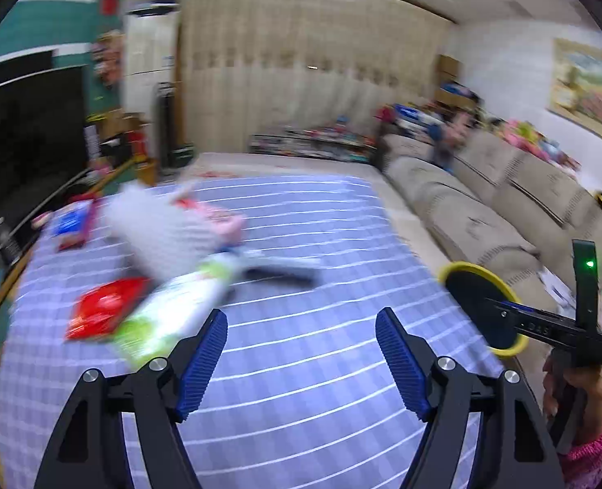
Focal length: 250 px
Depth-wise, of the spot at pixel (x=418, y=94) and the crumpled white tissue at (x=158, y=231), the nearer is the crumpled white tissue at (x=158, y=231).
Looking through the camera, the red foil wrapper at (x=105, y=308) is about 19.6 centimetres away.
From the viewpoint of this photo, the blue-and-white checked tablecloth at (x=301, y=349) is 21.8 centimetres away.
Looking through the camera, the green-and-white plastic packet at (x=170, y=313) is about 17.4 centimetres away.
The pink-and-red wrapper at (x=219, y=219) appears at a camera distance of 30.9 centimetres.
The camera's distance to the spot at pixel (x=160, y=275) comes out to 22.8 centimetres.
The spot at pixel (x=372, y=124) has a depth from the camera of 259.7 centimetres.
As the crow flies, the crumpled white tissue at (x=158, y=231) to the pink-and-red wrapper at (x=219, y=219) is 8.9 centimetres.
